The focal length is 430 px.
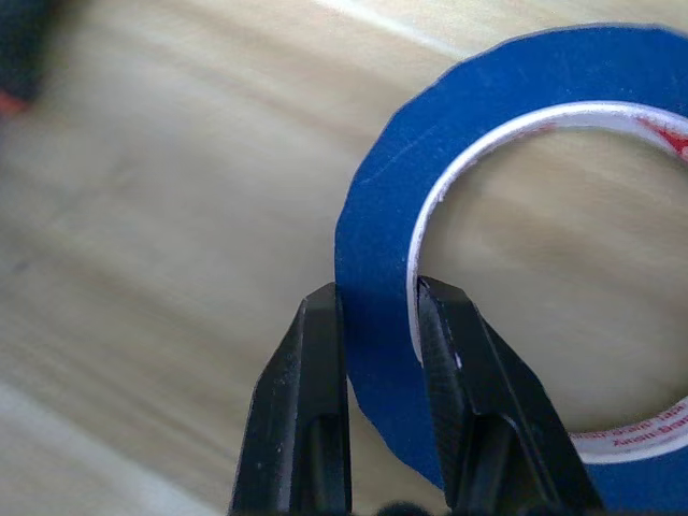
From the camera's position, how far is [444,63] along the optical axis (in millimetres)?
118

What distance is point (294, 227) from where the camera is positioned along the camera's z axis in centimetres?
12.0

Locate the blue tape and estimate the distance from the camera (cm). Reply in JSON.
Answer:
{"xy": [375, 259], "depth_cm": 9.9}

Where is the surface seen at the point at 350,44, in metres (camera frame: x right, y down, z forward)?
(0.004, -0.061, 0.121)

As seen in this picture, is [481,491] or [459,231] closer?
[481,491]

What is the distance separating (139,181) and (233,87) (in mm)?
40

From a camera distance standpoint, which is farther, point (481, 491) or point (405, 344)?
point (405, 344)

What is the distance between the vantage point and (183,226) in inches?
4.90

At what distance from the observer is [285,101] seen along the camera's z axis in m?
0.12

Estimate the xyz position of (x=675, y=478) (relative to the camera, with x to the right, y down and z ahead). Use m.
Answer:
(0.072, 0.047, 0.089)

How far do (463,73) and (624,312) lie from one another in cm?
7.2

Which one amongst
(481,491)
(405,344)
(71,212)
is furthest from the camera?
(71,212)

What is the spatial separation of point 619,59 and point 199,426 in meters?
0.14

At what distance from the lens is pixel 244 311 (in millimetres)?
120

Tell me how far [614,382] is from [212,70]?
14.0 cm

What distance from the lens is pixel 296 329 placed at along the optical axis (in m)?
0.08

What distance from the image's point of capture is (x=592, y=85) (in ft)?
0.32

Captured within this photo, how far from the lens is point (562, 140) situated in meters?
0.11
